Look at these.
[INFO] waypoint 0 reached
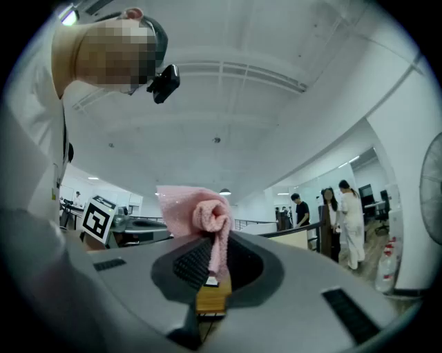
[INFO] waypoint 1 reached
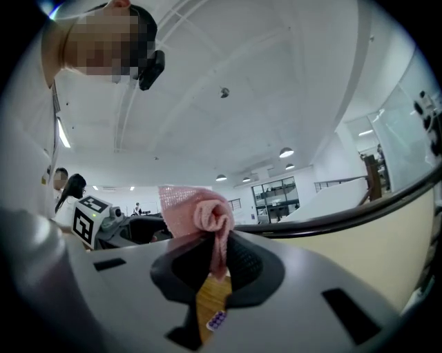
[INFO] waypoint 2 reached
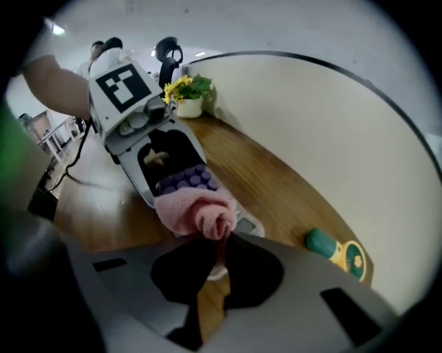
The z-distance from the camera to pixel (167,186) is 14 cm.
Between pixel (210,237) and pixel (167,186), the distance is 10 cm.
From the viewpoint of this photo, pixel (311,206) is 18 cm away.
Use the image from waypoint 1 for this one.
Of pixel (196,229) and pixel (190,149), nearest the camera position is pixel (196,229).
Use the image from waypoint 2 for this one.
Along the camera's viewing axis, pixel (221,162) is 23 cm out.
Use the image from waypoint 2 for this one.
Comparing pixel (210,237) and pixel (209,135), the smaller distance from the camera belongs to pixel (210,237).
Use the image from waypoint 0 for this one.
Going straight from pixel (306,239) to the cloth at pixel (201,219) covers 169 cm.
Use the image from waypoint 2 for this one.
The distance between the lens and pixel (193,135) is 18 cm.
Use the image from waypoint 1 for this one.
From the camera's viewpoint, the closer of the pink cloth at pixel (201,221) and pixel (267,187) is the pink cloth at pixel (201,221).
